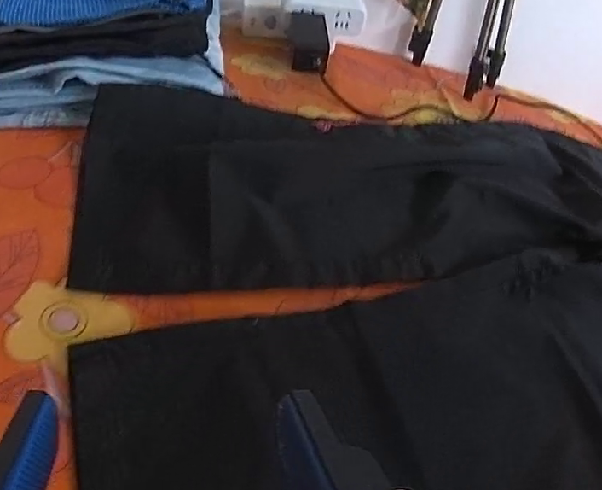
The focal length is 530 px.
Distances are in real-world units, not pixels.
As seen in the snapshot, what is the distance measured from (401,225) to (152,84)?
21.4 centimetres

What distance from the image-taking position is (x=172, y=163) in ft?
1.13

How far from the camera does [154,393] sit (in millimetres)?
224

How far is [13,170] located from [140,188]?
10.2 centimetres

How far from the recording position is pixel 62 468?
0.19 metres

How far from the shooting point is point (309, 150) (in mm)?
377

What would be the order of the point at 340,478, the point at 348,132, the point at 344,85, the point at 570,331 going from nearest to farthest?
the point at 340,478 → the point at 570,331 → the point at 348,132 → the point at 344,85

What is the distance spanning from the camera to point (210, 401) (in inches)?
8.94

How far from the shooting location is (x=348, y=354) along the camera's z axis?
0.27 m

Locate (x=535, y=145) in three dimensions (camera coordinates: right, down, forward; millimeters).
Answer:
(240, -98, 484)

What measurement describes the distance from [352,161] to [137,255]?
7.13 inches

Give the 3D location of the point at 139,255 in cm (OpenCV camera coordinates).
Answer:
(-9.1, 0.6, 28.6)

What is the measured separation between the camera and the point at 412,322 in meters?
0.29

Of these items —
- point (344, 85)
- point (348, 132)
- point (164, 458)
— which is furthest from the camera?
point (344, 85)

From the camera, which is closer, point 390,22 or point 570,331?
point 570,331

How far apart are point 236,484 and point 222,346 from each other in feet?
0.24

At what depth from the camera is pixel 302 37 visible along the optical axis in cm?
50.7

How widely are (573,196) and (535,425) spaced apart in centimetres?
27.6

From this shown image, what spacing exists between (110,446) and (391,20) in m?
0.58

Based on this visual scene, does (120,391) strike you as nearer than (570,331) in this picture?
Yes

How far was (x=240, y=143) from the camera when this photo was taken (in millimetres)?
363

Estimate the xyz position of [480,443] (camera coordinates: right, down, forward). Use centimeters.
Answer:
(9.5, 9.6, 24.1)
